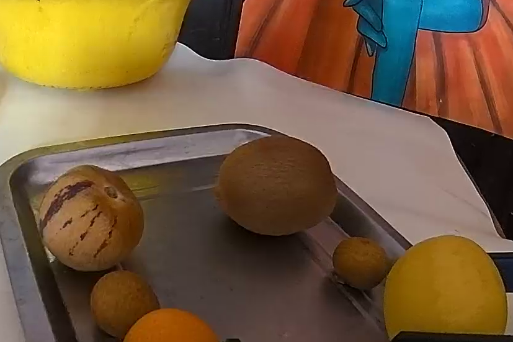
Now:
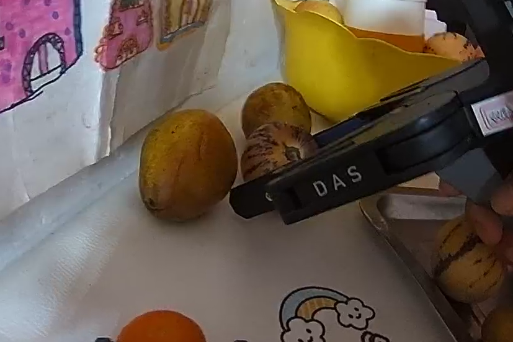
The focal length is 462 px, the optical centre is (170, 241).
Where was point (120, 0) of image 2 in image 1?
out of view
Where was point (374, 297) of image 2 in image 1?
out of view
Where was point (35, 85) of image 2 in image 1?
out of view
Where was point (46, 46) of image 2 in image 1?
out of view
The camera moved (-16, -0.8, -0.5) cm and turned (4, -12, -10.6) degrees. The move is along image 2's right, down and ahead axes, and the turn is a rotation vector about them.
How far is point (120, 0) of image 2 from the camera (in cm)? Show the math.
Same point in image 1: out of view, so can't triangulate
Estimated depth ≈ 18.8 cm
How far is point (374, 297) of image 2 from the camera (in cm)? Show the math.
Same point in image 1: out of view, so can't triangulate
Estimated depth ≈ 22.2 cm
